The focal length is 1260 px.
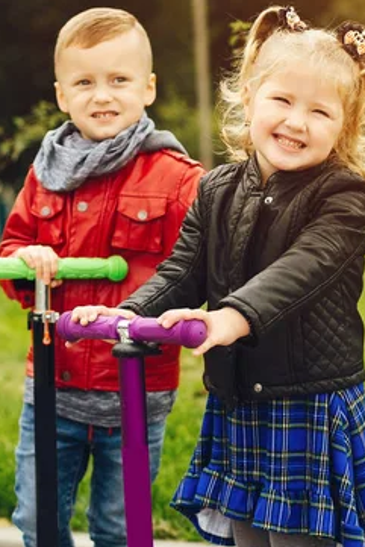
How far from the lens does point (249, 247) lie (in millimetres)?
2847

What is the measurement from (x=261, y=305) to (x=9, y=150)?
128 inches

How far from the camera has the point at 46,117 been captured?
5.31m

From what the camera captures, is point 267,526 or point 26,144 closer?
point 267,526

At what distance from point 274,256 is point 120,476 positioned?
861 millimetres

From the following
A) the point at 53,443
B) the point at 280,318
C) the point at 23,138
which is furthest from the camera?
the point at 23,138

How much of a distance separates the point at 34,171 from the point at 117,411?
2.26ft

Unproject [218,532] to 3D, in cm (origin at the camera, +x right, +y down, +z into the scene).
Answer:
(9, 62, 302)

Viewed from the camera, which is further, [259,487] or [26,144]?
[26,144]

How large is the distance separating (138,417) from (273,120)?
2.45ft

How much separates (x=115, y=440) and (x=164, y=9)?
22798 mm

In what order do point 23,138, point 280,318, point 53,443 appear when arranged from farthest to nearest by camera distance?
point 23,138 > point 53,443 > point 280,318

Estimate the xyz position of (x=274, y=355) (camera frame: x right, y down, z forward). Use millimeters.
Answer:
(204, 181, 2799)

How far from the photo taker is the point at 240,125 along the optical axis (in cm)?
315

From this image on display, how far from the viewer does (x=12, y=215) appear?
3421 mm

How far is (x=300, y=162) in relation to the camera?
2841 millimetres

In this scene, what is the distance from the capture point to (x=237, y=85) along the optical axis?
315cm

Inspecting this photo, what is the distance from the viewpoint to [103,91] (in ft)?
10.8

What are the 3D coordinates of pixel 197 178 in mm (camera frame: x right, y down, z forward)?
(40, -250, 3307)

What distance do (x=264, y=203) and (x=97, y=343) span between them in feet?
2.21

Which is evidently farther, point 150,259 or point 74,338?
point 150,259

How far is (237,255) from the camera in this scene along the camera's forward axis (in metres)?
2.84

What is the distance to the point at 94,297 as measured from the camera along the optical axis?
3.27 meters
